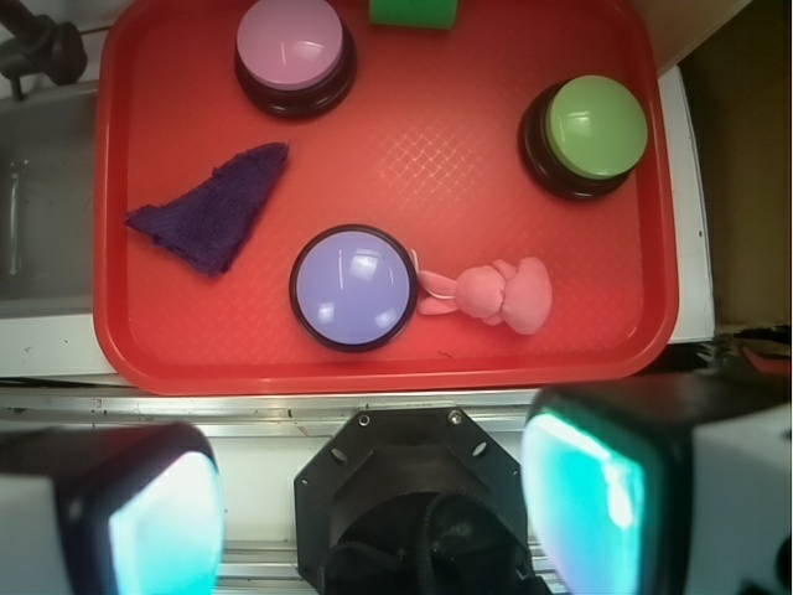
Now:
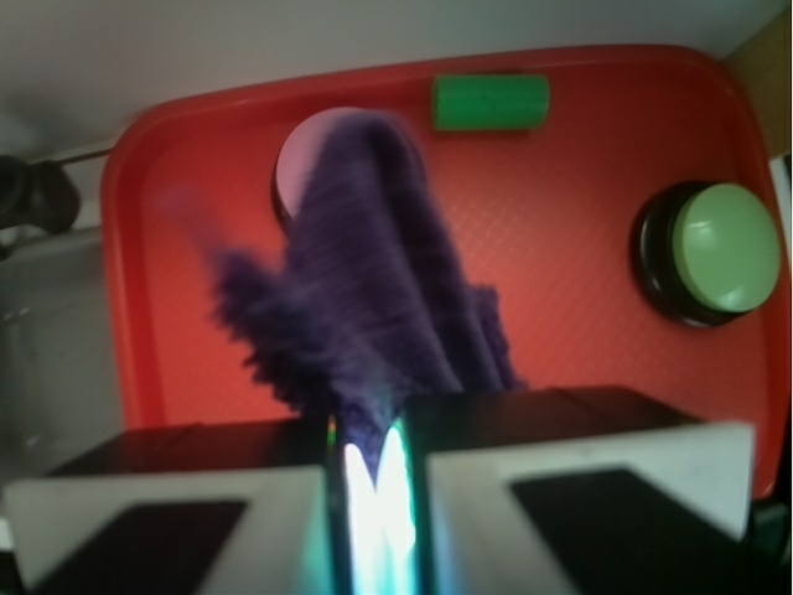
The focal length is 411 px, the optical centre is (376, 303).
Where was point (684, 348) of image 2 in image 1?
[570, 225]
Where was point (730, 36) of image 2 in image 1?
out of view
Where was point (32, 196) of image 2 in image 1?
[60, 44]
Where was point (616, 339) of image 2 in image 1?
[511, 208]
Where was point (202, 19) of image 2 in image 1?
out of view
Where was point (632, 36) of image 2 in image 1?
out of view
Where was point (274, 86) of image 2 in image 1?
out of view
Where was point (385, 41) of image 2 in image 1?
out of view
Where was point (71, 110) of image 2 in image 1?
out of view
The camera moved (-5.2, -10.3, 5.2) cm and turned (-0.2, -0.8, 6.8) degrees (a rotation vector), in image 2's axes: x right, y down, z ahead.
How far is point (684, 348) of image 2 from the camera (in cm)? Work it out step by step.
In image 1: (570, 225)
Lens distortion: too large to triangulate
Estimated depth ≈ 24.2 cm
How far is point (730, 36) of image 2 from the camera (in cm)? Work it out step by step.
In image 1: out of view, so can't triangulate
Estimated depth ≈ 22.8 cm
